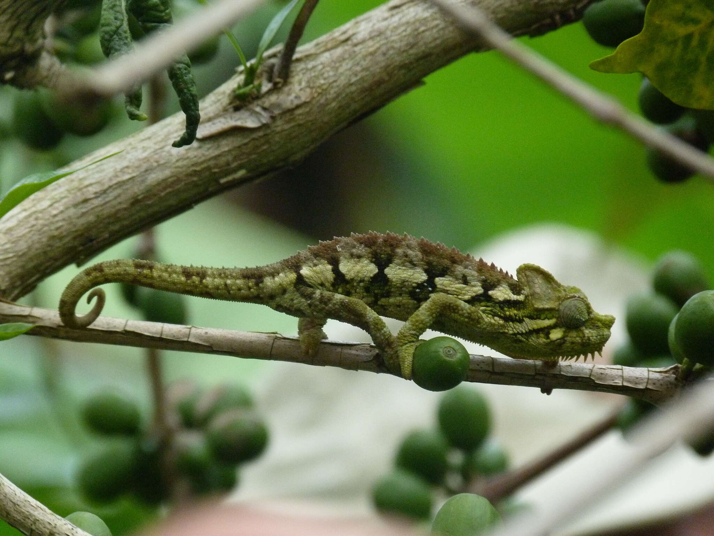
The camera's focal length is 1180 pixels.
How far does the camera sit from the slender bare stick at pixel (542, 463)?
Approximately 29.0 cm.

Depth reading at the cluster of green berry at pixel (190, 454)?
The camera is 30.1 cm from the cluster of green berry at pixel (190, 454).

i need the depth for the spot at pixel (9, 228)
25.3 cm.

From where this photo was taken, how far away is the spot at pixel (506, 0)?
Roughly 26.9 cm from the viewpoint.

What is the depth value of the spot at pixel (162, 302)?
It's about 28.3 cm away.

